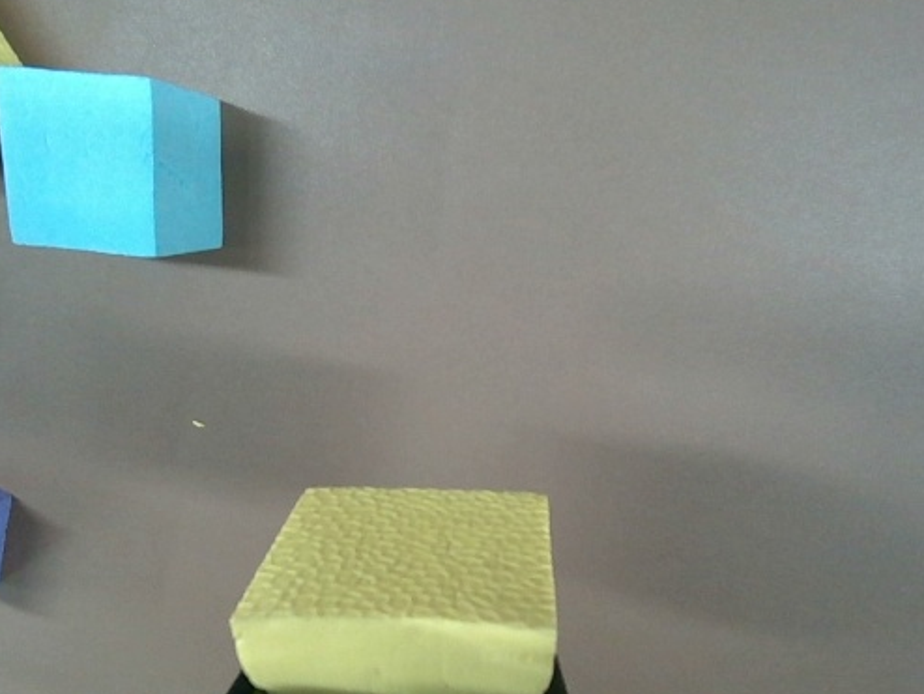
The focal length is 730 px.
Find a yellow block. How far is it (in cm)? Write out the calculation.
Location: (393, 621)
Endpoints: (251, 679), (548, 679)
Apparent span = 548 − 251 = 297 px
Real span ≈ 5.4 cm
Distance = focal length × real span / apparent span = 730 × 5.4 / 297 = 13.3 cm
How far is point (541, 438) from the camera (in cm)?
32.8
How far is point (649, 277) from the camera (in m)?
0.301
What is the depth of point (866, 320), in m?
0.295
